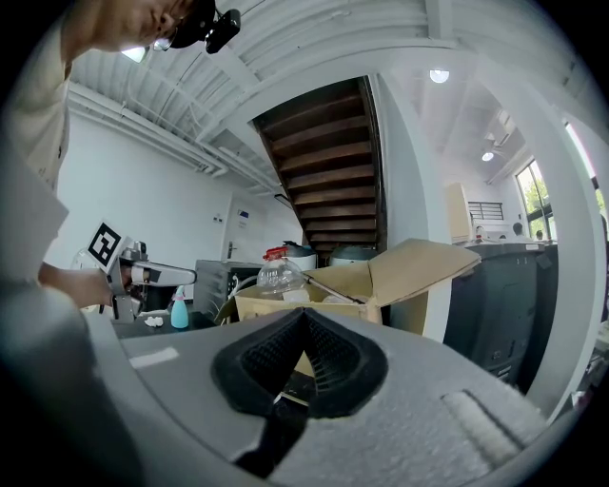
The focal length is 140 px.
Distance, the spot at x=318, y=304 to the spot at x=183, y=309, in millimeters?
622 millimetres.
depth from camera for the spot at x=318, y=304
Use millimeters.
343 millimetres.
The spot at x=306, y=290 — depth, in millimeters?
703 millimetres.
